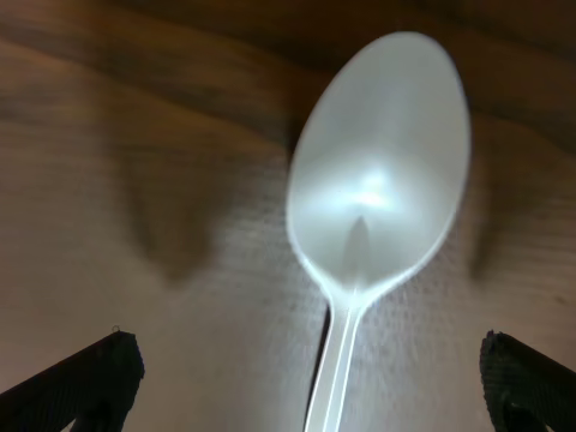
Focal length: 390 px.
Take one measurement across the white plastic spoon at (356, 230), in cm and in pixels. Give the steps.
Physical size ≈ 3.6 cm
Edges: (287, 207), (433, 256)
Apparent size = √((433 − 287)² + (256 − 207)²) = 154 px
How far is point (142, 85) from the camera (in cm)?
8.6
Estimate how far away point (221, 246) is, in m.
0.10
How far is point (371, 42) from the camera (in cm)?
8.0
